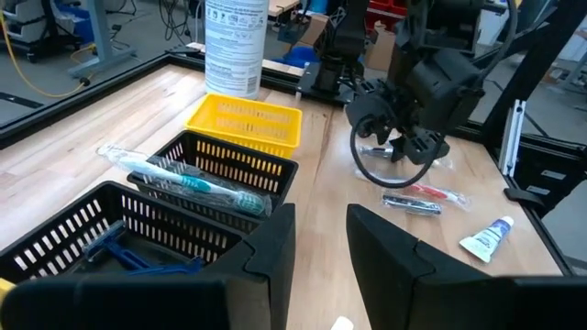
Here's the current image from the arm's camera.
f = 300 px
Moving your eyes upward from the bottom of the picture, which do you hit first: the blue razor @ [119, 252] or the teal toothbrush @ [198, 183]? the blue razor
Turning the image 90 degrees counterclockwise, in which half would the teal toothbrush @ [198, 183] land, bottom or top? bottom
